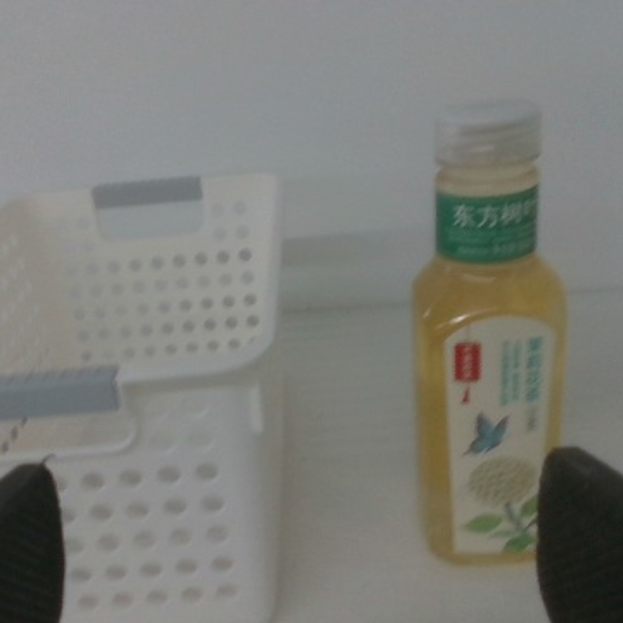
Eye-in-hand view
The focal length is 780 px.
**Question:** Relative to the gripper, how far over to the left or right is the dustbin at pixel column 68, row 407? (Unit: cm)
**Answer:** About 7.6 cm left.

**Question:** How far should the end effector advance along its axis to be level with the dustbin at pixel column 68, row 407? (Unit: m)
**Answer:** 0.142 m or so.

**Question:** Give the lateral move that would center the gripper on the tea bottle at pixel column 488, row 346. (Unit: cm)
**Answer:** I'd say 8.0 cm right.

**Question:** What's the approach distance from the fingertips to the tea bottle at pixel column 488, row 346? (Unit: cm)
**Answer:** Around 18.0 cm to go.

